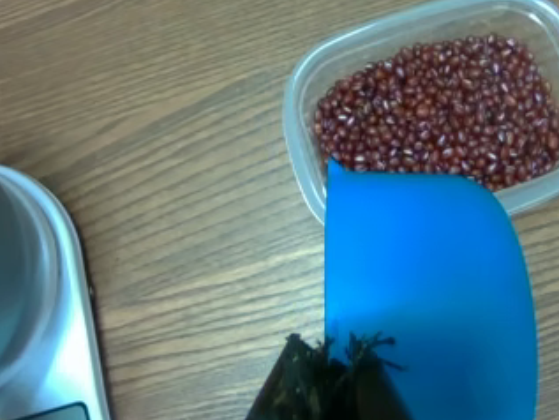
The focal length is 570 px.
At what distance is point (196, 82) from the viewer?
1.274 feet

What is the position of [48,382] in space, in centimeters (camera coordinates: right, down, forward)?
(-13.1, 9.8, 35.3)

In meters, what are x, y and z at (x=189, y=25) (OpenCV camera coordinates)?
(-0.061, -0.128, 0.396)

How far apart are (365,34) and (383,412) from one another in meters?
0.259

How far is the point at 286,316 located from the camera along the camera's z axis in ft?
1.163

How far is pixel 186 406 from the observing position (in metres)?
0.358

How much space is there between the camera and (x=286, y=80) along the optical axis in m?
0.377

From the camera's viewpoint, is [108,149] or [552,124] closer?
[552,124]

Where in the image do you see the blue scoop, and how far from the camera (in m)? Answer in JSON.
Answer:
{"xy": [429, 299], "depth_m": 0.103}

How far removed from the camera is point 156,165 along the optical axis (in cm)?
38.4

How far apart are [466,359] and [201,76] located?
1.057ft

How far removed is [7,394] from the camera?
0.355 meters

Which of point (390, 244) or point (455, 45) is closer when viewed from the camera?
point (390, 244)

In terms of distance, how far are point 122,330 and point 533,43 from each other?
298 mm

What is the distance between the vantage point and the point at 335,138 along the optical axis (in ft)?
1.053

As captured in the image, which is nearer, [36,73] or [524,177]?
[524,177]

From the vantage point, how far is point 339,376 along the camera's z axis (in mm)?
82

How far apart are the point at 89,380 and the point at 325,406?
308 mm
